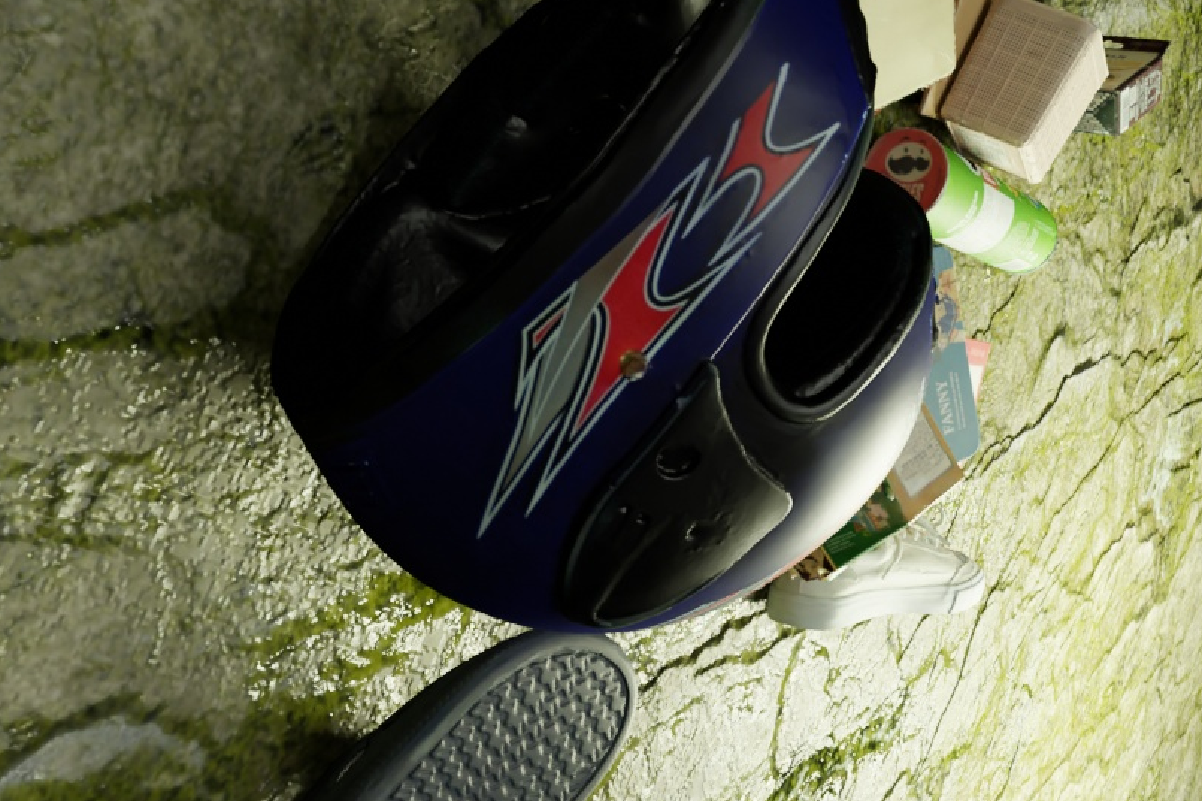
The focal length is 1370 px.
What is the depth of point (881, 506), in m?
0.879
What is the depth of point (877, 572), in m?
1.020
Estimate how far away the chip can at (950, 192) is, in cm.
109.1
